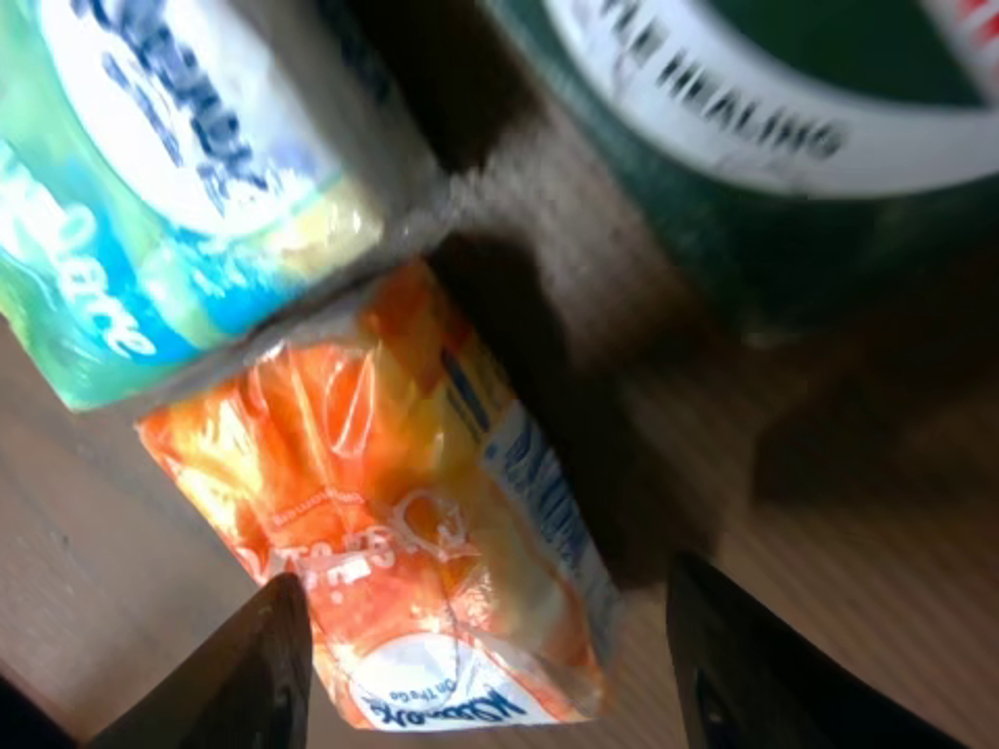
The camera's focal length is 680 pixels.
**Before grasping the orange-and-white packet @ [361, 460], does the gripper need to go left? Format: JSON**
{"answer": true}

